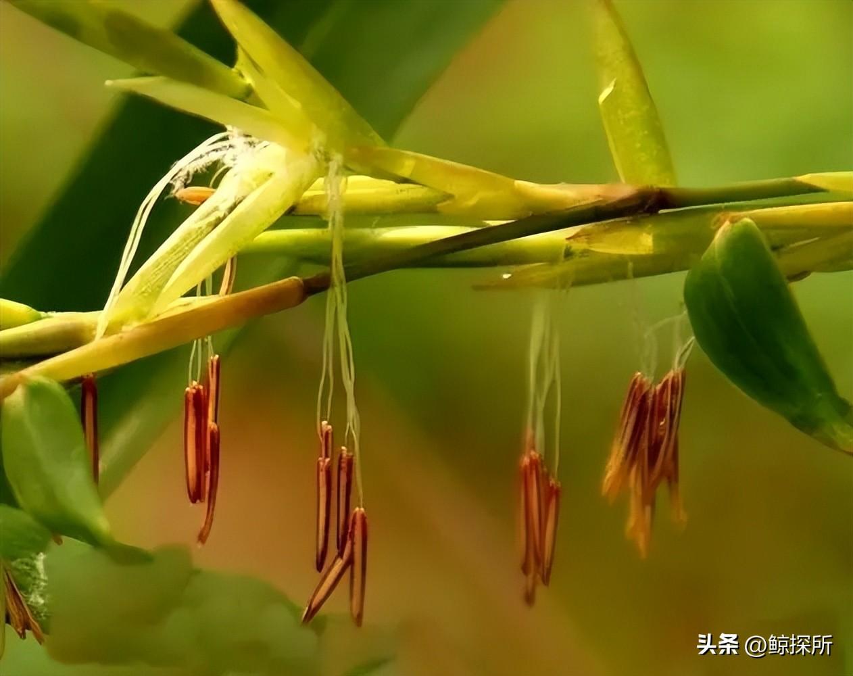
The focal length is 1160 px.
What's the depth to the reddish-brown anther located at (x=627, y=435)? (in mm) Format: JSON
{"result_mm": 59}
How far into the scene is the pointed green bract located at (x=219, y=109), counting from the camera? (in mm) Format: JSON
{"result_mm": 52}
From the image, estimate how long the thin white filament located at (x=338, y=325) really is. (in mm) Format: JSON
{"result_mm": 17}
